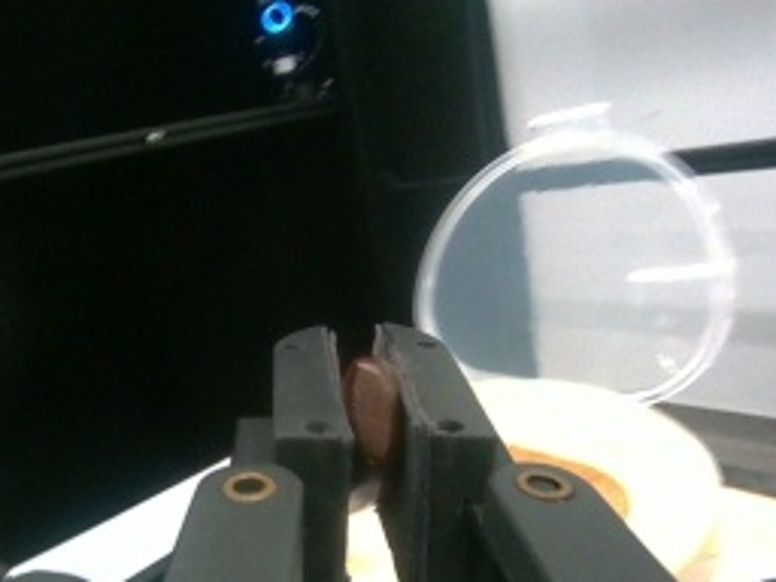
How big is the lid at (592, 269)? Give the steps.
Real size ≈ 13.5 cm
Edge pixels: (490, 378), (687, 168)
Size in pixels = √((687 − 490)² + (378 − 168)²) = 288 px
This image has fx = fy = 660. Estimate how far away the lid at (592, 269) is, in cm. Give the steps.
Depth = focal length × real size ÷ size in pixels = 660 × 13.5 ÷ 288 = 30.9 cm
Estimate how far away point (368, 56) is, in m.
1.522
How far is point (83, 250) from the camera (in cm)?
124.7
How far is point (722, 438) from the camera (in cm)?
169.3
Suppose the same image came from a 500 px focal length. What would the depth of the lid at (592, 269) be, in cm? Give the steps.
Depth = focal length × real size ÷ size in pixels = 500 × 13.5 ÷ 288 = 23.4 cm
